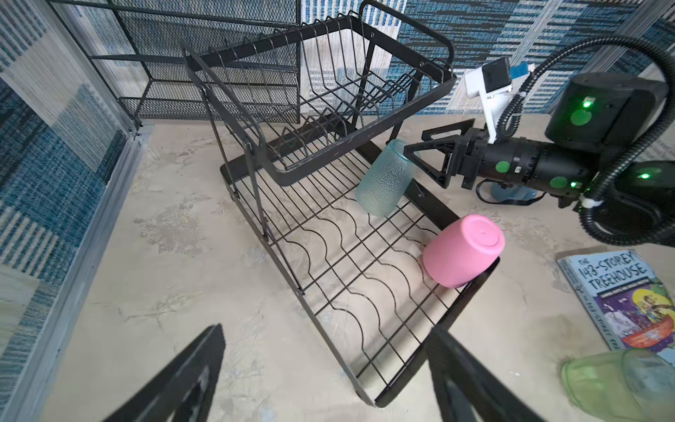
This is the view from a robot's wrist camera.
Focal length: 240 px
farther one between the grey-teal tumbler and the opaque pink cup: the grey-teal tumbler
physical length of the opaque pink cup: 11.7 cm
